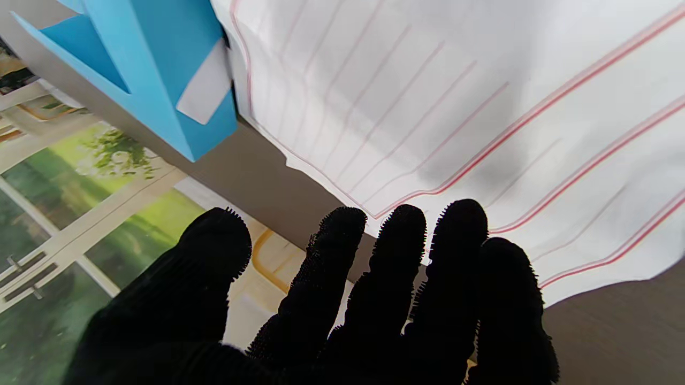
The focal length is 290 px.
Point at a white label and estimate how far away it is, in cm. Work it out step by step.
Pixel: (205, 85)
Opposite edges: (188, 116), (226, 61)
Span in pixels = sqrt((226 - 188)**2 + (116 - 61)**2) = 67 px
Actual span ~ 5.1 cm
Depth = focal length * actual span / span in pixels = 290 * 5.1 / 67 = 22.1 cm
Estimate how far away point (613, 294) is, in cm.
16.6
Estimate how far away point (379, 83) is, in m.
0.15
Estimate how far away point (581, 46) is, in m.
0.10
